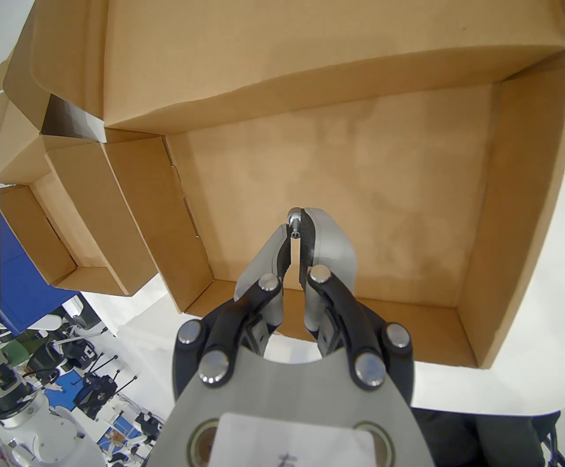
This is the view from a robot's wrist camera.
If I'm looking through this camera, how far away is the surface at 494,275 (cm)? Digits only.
15.4
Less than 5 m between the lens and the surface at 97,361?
yes
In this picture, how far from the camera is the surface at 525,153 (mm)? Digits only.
121
